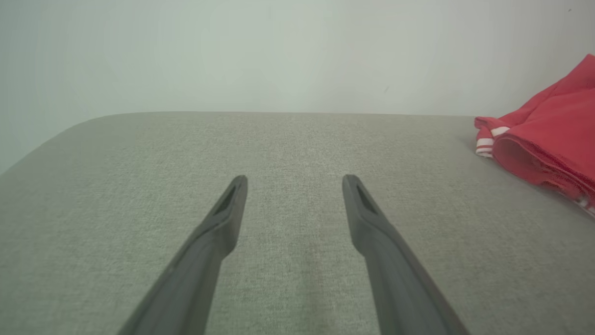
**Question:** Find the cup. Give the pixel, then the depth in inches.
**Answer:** I'd need a view that shows the cup, and this one doesn't.

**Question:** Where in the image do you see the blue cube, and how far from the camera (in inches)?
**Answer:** The camera can't see the blue cube from here.

**Question:** What depth would a depth sensor at the camera report for the spot at pixel (49, 115)? [inches] Answer in a sentence.
**Answer:** That's 19.7 inches.

**Question:** Camera distance of the spot at pixel (158, 248)? [inches] Answer in a sentence.
**Answer:** That's 6.7 inches.

